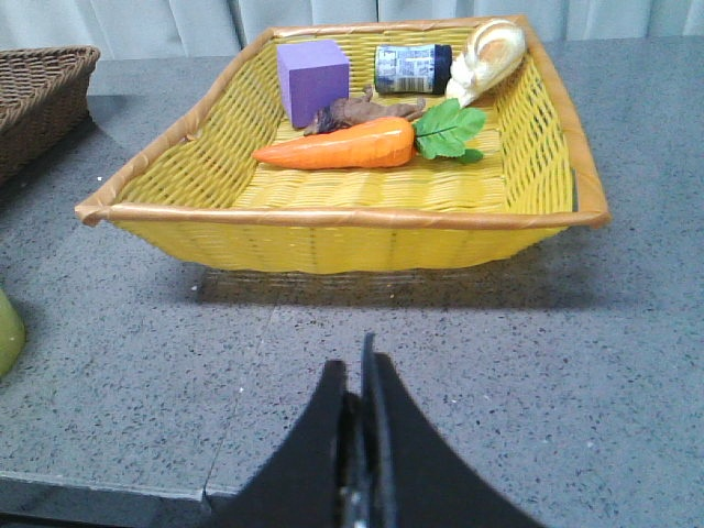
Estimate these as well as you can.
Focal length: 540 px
the depth at the spot at column 294, row 219?
28.8 centimetres
the depth at the spot at column 365, row 256?
31.8 centimetres
the depth at the spot at column 219, row 296?
36.4 centimetres
the depth at the spot at column 266, row 288?
36.6 centimetres
